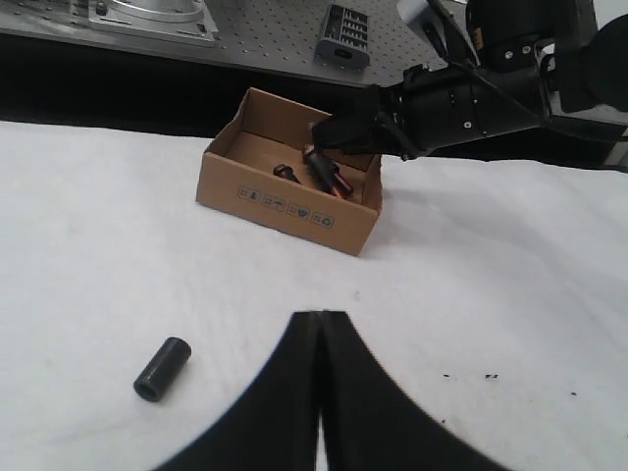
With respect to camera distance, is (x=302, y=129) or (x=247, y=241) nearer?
(x=247, y=241)

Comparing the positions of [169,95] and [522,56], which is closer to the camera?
[522,56]

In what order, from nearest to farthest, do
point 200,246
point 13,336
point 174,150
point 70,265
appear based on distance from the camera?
point 13,336
point 70,265
point 200,246
point 174,150

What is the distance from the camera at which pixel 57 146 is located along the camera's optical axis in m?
0.413

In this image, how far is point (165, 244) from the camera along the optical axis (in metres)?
0.361

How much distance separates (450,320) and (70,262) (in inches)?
11.17

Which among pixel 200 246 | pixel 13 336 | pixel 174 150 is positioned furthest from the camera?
pixel 174 150

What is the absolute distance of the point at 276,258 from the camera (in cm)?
38.5

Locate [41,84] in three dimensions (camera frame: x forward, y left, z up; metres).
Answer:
(0.463, 0.258, 0.123)

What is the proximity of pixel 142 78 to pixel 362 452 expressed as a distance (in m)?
0.490

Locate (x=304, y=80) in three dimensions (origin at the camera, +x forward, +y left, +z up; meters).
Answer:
(0.548, 0.011, 0.151)

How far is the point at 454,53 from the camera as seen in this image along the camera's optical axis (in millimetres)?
365

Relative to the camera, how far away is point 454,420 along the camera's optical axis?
31.7 cm

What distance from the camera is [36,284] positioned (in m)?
0.305

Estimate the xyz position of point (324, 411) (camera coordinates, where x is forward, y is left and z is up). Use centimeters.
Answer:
(10.4, -0.2, -4.2)

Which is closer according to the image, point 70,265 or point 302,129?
point 70,265

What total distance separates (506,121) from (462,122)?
0.031m

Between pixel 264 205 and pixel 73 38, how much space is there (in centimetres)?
24.3

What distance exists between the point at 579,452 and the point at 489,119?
237 millimetres

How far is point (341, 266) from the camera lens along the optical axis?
0.401 meters

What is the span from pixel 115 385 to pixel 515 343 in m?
0.295

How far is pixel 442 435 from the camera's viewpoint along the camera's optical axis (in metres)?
0.068

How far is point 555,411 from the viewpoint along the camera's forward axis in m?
0.347
